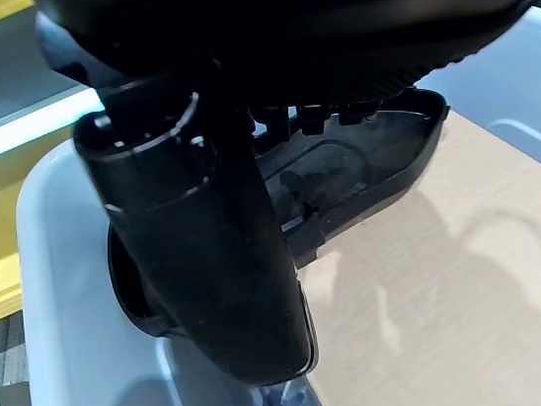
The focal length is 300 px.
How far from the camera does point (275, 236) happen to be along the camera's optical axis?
0.071 m

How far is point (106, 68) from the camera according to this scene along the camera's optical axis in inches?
2.08

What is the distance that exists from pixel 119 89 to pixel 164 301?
42mm

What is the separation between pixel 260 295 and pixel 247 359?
0.072ft

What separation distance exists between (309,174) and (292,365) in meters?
0.156

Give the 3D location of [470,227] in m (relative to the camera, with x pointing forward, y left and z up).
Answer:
(0.199, -0.139, -0.017)

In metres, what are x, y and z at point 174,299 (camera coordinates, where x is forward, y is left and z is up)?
(0.064, 0.021, -0.021)

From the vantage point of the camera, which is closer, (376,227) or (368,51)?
(368,51)

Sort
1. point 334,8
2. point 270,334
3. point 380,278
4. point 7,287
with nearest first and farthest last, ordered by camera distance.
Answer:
1. point 334,8
2. point 270,334
3. point 380,278
4. point 7,287

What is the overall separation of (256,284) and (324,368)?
0.464 feet

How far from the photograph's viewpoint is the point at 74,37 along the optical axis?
0.049 metres

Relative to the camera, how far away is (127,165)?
2.00 inches

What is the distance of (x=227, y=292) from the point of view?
2.58 inches

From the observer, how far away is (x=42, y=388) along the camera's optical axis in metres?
0.146

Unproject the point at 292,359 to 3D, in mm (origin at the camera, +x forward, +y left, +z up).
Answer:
(81, -6, -44)

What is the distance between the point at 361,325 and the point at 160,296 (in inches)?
6.18

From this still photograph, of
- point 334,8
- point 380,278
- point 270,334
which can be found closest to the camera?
point 334,8

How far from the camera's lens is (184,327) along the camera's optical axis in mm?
69

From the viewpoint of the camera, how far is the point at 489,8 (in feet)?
0.146

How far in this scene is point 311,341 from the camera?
9.2cm

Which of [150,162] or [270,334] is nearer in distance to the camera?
[150,162]

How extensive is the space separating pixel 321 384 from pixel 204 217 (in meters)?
0.161
